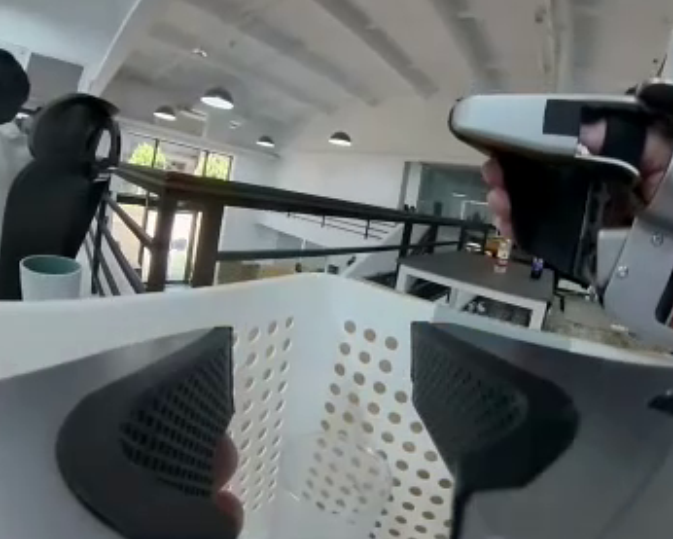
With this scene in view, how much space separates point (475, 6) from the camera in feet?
8.153

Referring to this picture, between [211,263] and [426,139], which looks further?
[426,139]

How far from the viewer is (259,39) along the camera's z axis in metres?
3.789

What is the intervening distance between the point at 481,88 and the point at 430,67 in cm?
114.4

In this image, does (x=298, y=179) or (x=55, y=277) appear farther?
(x=298, y=179)

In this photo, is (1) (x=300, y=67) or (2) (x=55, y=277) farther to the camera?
(1) (x=300, y=67)

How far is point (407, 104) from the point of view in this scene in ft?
20.041

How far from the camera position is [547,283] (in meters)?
1.713

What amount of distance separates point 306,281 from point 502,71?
5764 millimetres

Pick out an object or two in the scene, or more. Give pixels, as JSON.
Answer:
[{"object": "cup", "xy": [51, 275]}]

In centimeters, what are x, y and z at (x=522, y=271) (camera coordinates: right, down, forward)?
(135.0, 7.0, 201.0)

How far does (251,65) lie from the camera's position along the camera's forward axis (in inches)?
199.07

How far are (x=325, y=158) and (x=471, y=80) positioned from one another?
405.7 cm

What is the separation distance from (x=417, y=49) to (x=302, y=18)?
2.045m

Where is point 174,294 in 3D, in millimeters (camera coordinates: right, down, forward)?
(-79, 15, 137)

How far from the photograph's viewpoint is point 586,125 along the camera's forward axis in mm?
108

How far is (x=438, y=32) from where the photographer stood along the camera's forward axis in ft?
11.020

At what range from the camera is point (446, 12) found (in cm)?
260.2
